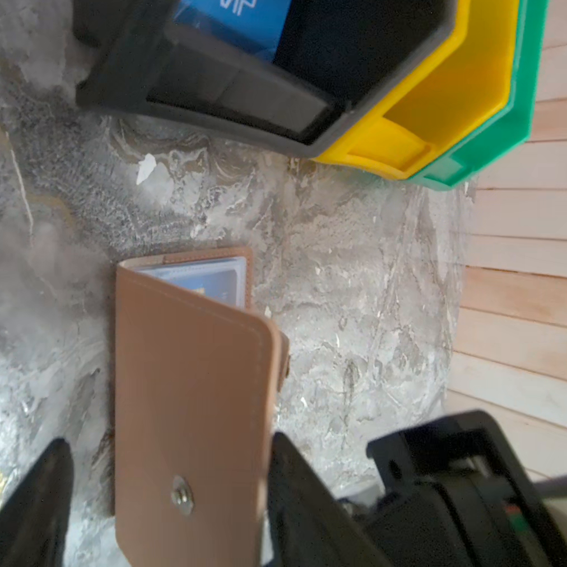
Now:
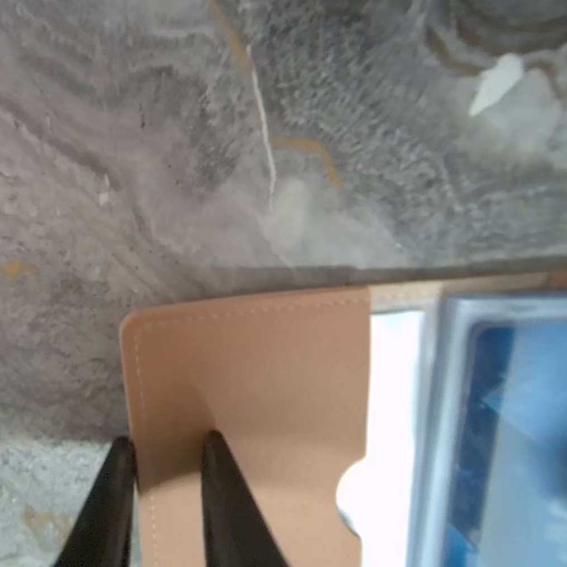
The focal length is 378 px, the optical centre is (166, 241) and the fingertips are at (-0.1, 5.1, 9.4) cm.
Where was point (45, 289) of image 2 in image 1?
out of view
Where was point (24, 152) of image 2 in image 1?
out of view
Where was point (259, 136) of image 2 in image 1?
[19, 194]
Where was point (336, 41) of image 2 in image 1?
[63, 136]
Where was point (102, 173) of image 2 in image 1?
out of view
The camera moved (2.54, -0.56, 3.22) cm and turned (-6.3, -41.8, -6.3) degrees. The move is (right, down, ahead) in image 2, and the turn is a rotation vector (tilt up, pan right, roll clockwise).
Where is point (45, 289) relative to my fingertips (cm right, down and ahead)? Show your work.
In image 1: out of view, so can't triangulate
Estimated depth ≈ 9.4 cm
Right of the camera = (x − centre x) × depth ÷ focal length = (45 − 166) × 9.4 ÷ 378 = -3.0 cm
Down from the camera = (y − centre y) × depth ÷ focal length = (289 − 241) × 9.4 ÷ 378 = 1.2 cm
From the fingertips = (right, down, depth) − fingertips = (-3.0, 1.2, 9.4) − (-0.1, 5.1, 9.4) = (-2.9, -3.9, 0.0) cm
Between the fingers? no
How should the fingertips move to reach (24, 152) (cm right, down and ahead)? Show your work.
In image 1: out of view, so can't triangulate
Estimated depth ≈ 8.7 cm
Right of the camera = (x − centre x) × depth ÷ focal length = (24 − 166) × 8.7 ÷ 378 = -3.3 cm
Down from the camera = (y − centre y) × depth ÷ focal length = (152 − 241) × 8.7 ÷ 378 = -2.0 cm
From the fingertips = (right, down, depth) − fingertips = (-3.3, -2.0, 8.7) − (-0.1, 5.1, 9.4) = (-3.2, -7.1, -0.7) cm
Between the fingers? no
